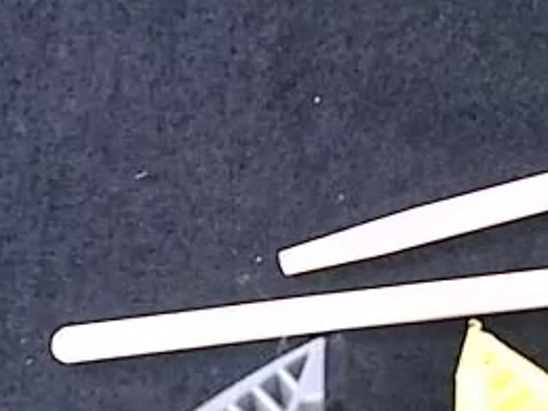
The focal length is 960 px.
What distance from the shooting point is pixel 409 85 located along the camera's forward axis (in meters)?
0.155

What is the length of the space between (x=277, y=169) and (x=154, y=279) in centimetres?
2.6

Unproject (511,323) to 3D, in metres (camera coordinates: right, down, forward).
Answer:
(0.036, 0.018, 0.143)

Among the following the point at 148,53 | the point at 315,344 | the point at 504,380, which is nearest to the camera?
the point at 504,380

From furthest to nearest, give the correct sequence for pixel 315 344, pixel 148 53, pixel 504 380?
1. pixel 148 53
2. pixel 315 344
3. pixel 504 380

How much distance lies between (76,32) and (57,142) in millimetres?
20

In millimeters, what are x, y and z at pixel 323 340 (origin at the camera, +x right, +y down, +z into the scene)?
(7, 20, 144)

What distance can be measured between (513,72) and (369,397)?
0.186 feet

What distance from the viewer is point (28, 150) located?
16.8cm

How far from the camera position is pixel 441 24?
0.513ft

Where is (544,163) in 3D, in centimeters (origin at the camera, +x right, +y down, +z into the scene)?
(4.3, -0.7, 14.7)

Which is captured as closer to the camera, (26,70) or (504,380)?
(504,380)

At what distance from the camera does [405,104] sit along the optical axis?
0.155m

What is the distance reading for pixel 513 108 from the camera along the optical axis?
0.150 meters

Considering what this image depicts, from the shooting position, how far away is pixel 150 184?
0.161 m

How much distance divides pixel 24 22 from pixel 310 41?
5.1cm

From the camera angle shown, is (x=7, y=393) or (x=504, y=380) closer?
(x=504, y=380)

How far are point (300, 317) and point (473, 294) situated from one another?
0.089 feet

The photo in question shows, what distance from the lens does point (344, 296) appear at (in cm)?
14.9

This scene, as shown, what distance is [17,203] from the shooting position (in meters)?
0.166

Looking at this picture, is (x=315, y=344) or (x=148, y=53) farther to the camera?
(x=148, y=53)

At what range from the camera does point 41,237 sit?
0.537 feet

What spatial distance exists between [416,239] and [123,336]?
49 millimetres
